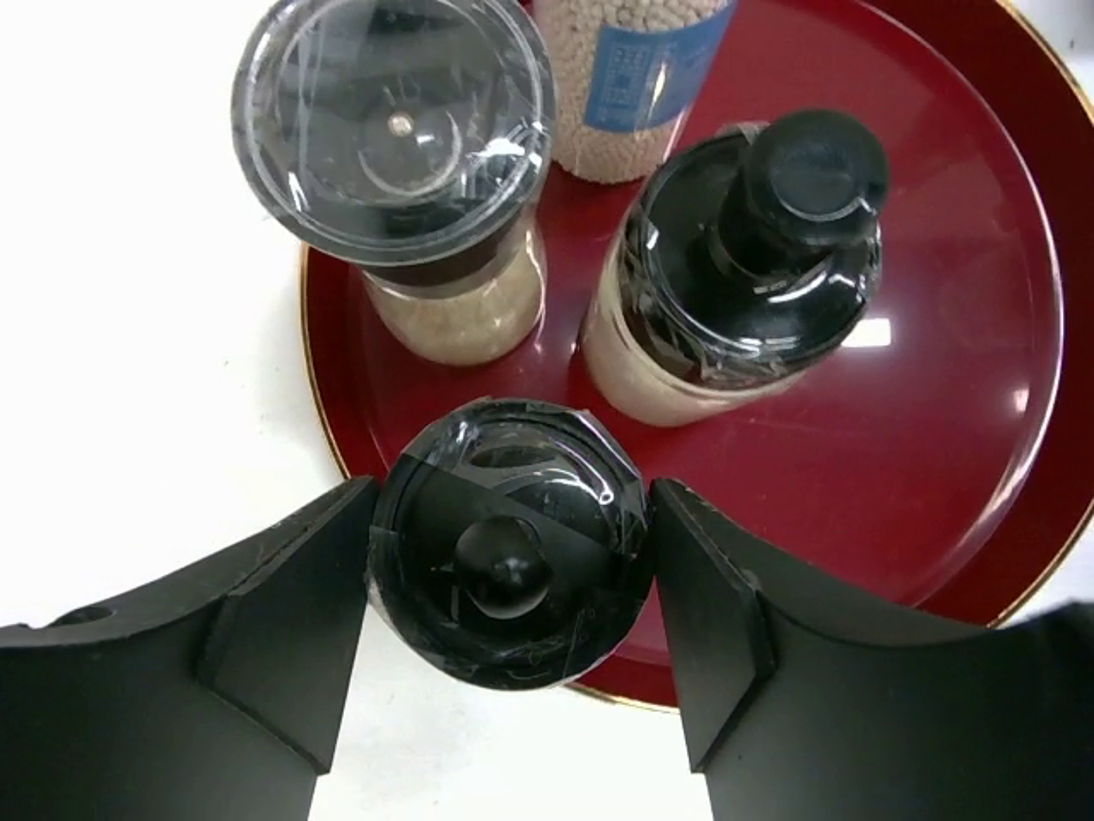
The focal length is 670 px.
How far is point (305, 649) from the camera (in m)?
0.104
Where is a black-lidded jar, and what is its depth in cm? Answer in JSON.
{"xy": [394, 120], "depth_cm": 12.5}
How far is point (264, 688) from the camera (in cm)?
8.8
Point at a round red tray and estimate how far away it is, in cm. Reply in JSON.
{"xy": [920, 469], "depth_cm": 25.4}
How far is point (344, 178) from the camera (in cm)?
12.4
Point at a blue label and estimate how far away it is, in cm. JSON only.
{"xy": [646, 72], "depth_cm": 18.6}
